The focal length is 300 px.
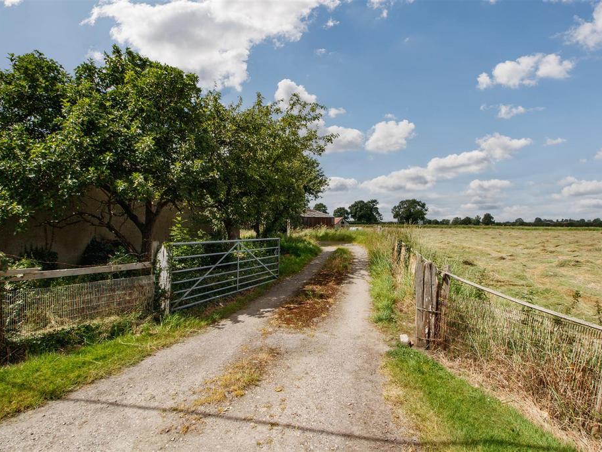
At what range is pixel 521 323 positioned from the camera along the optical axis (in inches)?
163

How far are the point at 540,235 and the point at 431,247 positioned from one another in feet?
87.6

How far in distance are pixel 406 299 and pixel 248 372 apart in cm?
492

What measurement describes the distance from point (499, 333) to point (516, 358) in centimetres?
42

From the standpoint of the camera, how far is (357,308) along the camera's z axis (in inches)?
312

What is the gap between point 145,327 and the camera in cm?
567

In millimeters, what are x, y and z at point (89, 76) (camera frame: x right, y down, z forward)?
(-6317, -4459, 9050)

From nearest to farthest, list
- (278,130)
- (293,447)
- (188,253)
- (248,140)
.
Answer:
(293,447)
(188,253)
(248,140)
(278,130)

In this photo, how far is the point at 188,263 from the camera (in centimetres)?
738

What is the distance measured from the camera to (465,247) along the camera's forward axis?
1852 cm

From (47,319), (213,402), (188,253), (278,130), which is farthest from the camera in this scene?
(278,130)

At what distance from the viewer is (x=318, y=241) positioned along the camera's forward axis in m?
27.7

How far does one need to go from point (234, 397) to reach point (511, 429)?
3107 mm

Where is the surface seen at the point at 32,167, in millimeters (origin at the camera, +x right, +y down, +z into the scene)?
(-5788, -1265, 6516)

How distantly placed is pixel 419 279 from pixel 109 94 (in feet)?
29.8

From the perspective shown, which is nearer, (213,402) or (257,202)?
(213,402)

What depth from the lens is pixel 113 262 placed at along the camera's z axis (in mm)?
6132

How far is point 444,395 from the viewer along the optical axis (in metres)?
3.87

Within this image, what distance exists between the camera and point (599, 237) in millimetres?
25381

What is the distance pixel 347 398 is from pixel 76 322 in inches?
182

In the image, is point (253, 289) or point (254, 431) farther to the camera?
point (253, 289)

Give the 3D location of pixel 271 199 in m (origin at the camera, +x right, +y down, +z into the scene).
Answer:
(-1.07, -0.97, 11.15)

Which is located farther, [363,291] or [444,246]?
[444,246]
